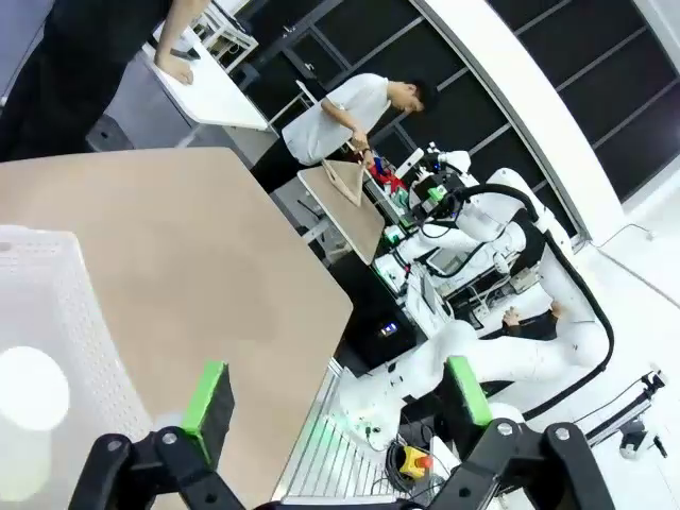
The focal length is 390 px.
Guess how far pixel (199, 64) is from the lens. Around 130.6cm
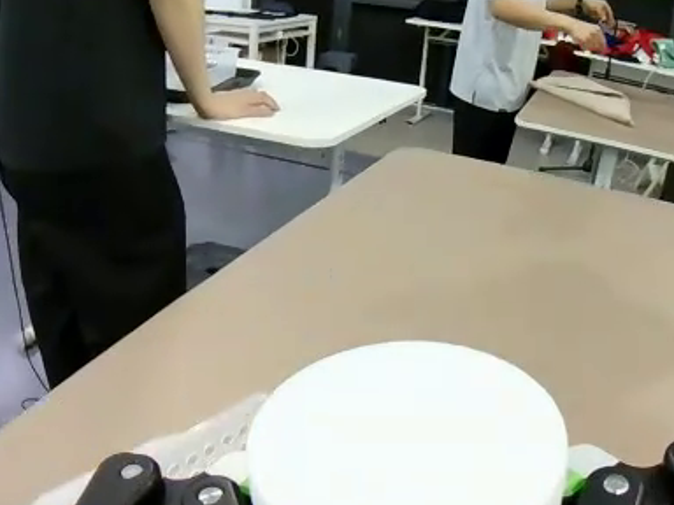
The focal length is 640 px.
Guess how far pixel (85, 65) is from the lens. Around 92.4cm
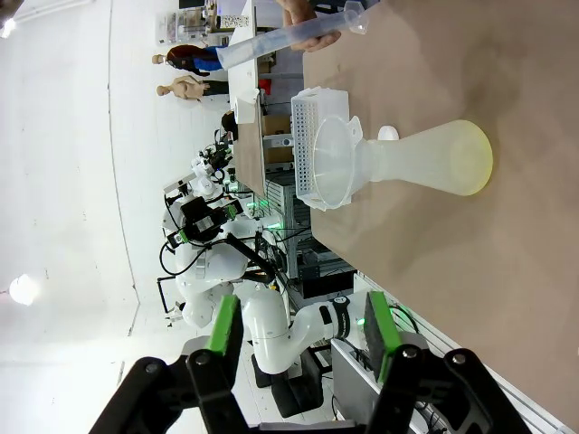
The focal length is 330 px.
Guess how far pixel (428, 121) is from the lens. Around 48.1cm
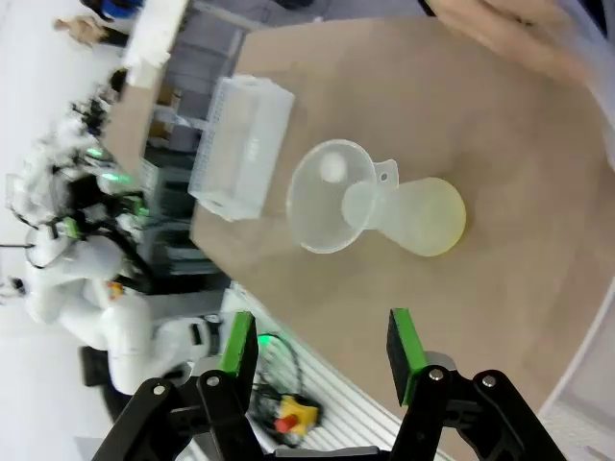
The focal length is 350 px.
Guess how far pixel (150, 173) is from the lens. Around 165.3cm
